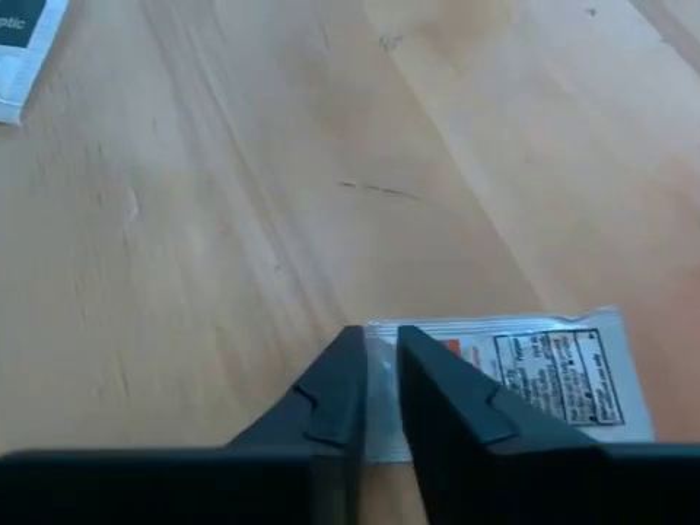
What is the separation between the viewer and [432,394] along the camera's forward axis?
0.08 metres

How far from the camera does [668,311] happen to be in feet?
0.37

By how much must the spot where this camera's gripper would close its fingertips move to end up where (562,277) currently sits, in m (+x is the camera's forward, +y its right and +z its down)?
(0.005, 0.043, -0.015)

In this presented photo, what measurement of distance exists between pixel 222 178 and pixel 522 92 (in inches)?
3.45

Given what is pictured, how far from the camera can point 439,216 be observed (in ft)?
0.39

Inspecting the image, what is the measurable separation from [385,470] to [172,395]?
4.7 centimetres

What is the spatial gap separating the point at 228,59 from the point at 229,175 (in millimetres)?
39

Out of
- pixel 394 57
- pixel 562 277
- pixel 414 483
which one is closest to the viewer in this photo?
pixel 414 483

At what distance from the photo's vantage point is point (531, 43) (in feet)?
0.47

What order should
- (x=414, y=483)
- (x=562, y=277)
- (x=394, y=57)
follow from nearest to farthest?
1. (x=414, y=483)
2. (x=562, y=277)
3. (x=394, y=57)

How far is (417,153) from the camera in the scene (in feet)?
0.41

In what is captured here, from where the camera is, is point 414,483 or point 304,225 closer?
point 414,483

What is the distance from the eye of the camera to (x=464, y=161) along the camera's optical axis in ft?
0.41

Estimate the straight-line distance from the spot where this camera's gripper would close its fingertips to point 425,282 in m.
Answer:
0.02

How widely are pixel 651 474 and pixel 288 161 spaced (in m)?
0.10

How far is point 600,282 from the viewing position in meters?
0.12

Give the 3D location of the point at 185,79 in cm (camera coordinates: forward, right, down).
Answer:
(12.9, -4.6, -5.1)

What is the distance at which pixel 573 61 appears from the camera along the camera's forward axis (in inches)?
5.56

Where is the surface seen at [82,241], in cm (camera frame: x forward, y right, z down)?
(11.0, -6.3, -0.5)

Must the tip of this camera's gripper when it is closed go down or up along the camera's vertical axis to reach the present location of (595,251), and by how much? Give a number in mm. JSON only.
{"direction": "up", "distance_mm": 21}

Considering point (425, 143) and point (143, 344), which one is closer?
point (143, 344)

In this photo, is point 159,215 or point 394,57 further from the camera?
point 394,57

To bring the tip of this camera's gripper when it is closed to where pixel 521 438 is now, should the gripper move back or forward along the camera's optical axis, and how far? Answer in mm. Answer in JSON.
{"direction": "back", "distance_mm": 50}

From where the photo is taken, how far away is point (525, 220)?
12.0 centimetres

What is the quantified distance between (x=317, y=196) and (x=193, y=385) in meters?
0.05

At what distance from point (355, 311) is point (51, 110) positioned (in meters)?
0.10

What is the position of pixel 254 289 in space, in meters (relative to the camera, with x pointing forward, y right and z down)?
(0.108, -0.022, 0.006)
